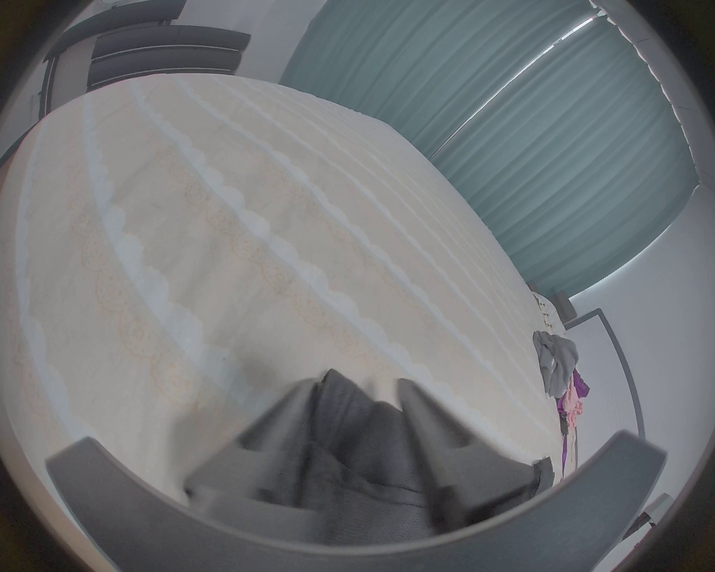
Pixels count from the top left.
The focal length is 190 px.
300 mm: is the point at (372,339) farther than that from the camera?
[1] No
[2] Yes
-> [1]
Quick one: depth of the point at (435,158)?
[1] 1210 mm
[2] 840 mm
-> [1]
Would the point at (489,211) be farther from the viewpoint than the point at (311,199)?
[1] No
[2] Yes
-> [2]
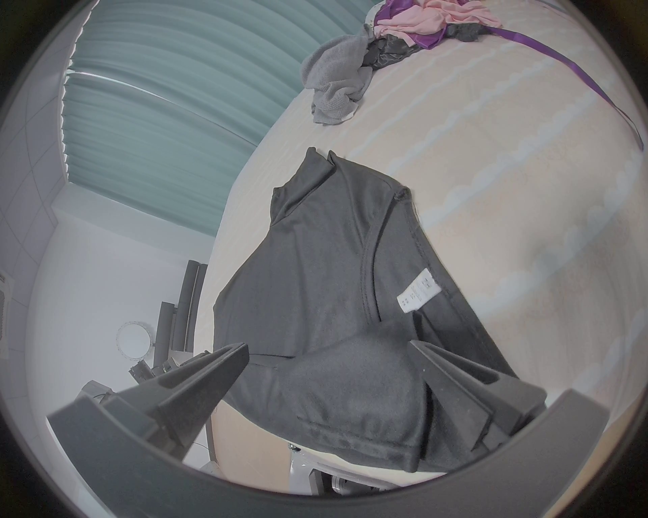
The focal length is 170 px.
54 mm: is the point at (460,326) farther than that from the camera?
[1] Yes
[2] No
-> [1]
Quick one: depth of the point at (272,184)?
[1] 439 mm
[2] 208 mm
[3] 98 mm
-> [1]
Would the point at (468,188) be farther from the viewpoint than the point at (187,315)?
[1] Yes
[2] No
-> [2]
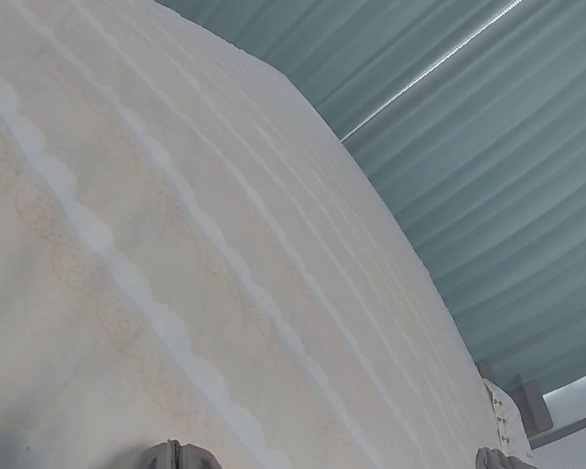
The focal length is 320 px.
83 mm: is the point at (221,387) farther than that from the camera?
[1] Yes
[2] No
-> [1]
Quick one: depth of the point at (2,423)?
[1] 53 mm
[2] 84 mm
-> [1]
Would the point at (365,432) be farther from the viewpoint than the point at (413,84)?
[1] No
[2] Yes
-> [1]
